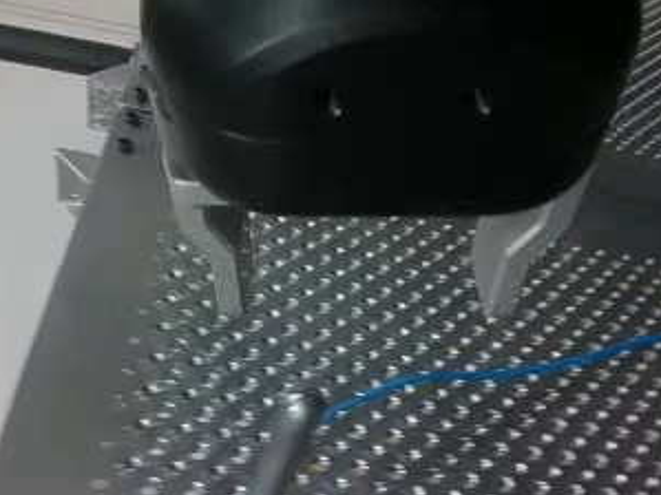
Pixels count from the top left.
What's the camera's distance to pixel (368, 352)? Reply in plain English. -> About 39.1 cm.
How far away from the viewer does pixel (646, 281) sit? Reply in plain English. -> About 49.4 cm from the camera.
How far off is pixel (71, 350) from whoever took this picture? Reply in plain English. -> Depth: 34.6 cm.
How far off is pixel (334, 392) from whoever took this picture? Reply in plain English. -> Depth: 36.6 cm.
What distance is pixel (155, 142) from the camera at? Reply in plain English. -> 47.0 cm.
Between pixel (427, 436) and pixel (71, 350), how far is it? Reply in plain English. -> Estimated: 19.5 cm.
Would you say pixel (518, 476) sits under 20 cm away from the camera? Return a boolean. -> False
